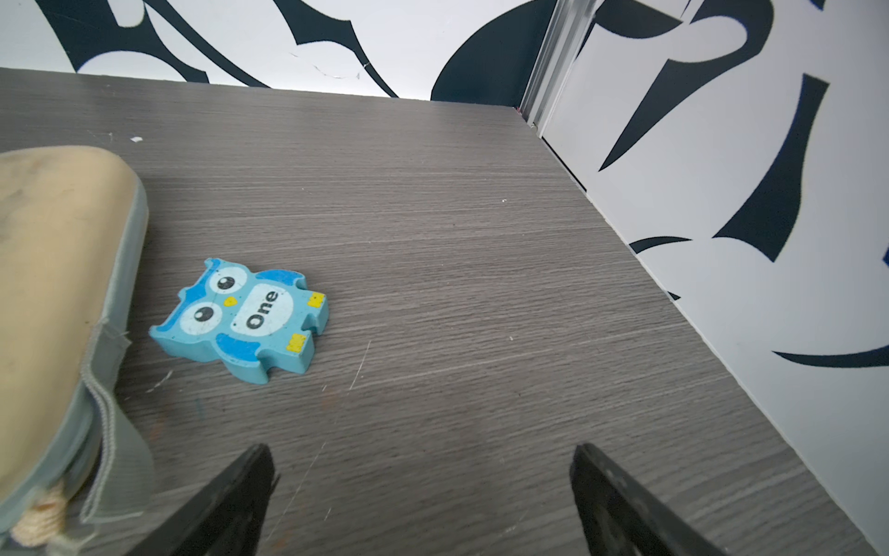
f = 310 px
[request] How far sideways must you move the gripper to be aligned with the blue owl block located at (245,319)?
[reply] Roughly 0.086 metres to the left for the blue owl block located at (245,319).
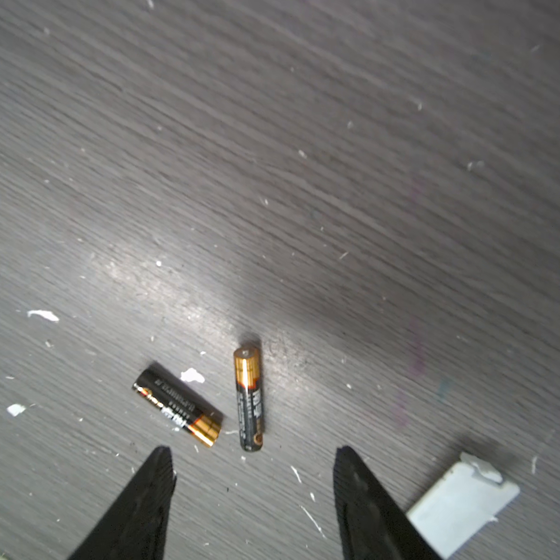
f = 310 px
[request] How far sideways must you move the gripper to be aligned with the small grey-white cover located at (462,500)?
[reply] Roughly 0.084 metres to the right for the small grey-white cover located at (462,500).
